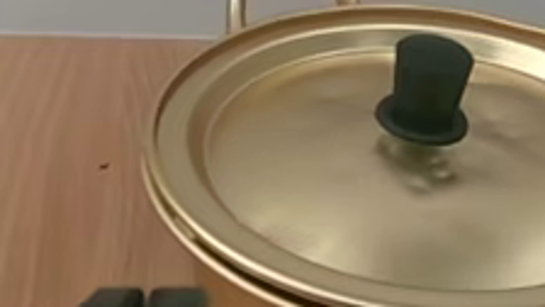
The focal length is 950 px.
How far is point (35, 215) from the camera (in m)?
0.368
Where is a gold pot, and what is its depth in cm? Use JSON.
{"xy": [431, 257], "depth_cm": 24.2}
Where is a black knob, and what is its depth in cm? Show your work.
Location: (424, 84)
Edges: (417, 141), (438, 34)
Span in pixels = sqrt((438 - 417)**2 + (141 - 34)**2) = 109 px
Real span ~ 3.2 cm
Depth = focal length * real span / span in pixels = 950 * 3.2 / 109 = 27.9 cm
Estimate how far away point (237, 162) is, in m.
0.282
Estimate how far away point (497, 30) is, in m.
0.350
